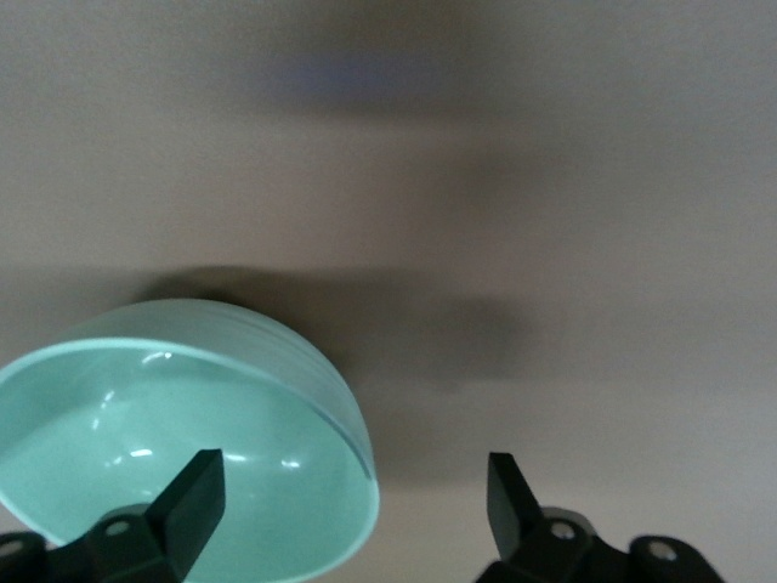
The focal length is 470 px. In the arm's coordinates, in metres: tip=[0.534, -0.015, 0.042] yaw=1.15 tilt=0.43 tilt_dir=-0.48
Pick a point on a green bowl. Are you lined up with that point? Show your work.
Green bowl: pixel (152, 383)
Where the gripper would land: (368, 375)
Gap right in the image ≈ -0.091 m
Gap up in the image ≈ 0.003 m
Image right, in the arm's axes = (cos(yaw), sin(yaw)) = (cos(1.15), sin(1.15)) = (0.408, 0.913)
Image up, in the arm's axes = (-sin(yaw), cos(yaw)) = (-0.913, 0.408)
Move = gap right × image right + gap up × image up = -0.091 × (0.408, 0.913) + 0.003 × (-0.913, 0.408) = (-0.040, -0.082) m
New position = tip + move = (0.534, -0.015) + (-0.040, -0.082) = (0.494, -0.097) m
Distance to move = √((-0.040)² + (-0.082)²) = 0.091 m
Lined up (within 0.02 m)? 0.091 ≥ 0.02, so no
